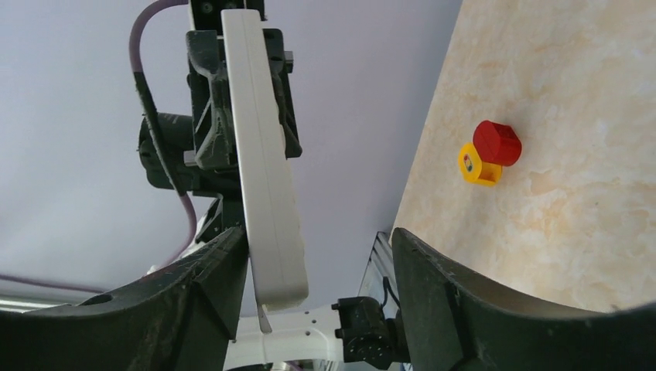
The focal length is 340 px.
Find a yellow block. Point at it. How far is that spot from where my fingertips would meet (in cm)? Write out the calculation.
Where the fingertips would meet: pixel (319, 234), depth ≈ 14.9 cm
Yellow block: pixel (481, 173), depth ≈ 42.7 cm
Forward = object depth − fingertip depth = 42.7 − 14.9 = 27.8 cm
Right of the fingertips ≈ 20.0 cm
Down from the fingertips ≈ -3.9 cm
Straight-line distance = √(forward² + right² + down²) = √(27.8² + 20.0² + (-3.9)²) = 34.5 cm
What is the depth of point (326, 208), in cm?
75.7
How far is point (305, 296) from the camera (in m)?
0.120
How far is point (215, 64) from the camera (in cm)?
21.0
